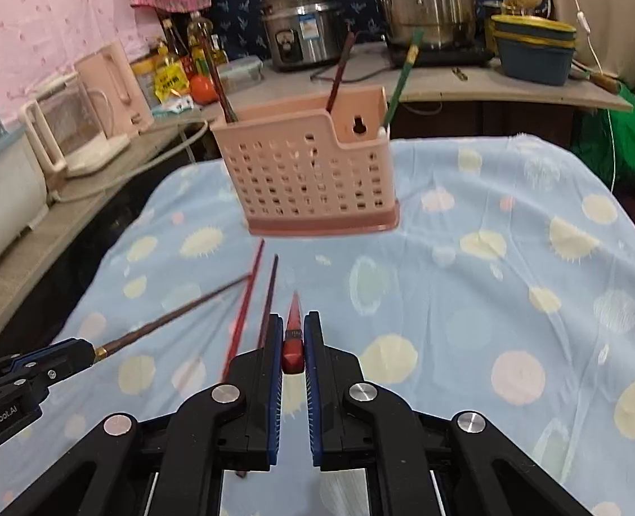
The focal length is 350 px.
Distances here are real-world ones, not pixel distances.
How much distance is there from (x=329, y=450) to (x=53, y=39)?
1.13 meters

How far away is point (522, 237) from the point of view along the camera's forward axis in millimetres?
327

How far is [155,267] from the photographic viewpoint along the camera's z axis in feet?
1.38

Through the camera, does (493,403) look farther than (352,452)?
Yes

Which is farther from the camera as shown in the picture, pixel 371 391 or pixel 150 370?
pixel 150 370

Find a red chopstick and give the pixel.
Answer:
[294,312]

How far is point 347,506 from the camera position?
19.0 centimetres

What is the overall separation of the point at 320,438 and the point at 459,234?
333 millimetres

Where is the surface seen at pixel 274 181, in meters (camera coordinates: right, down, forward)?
(-0.046, -0.082, 0.370)

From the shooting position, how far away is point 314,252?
383 millimetres

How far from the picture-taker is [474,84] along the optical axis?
2.100 ft

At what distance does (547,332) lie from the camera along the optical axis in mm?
238

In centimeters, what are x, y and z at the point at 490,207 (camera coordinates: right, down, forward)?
(20.1, -5.7, 36.8)

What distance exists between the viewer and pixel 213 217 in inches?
18.88

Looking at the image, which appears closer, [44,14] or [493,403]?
[493,403]

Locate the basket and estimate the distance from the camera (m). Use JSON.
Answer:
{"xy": [309, 171], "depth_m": 0.351}

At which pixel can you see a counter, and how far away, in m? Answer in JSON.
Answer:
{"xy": [490, 87], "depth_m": 0.618}

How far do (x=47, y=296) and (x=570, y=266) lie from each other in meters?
0.99

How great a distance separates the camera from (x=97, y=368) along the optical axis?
1.017 ft

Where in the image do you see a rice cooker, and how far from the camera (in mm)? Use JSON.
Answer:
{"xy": [301, 27], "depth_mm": 830}

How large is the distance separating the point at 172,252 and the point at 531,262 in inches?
16.90
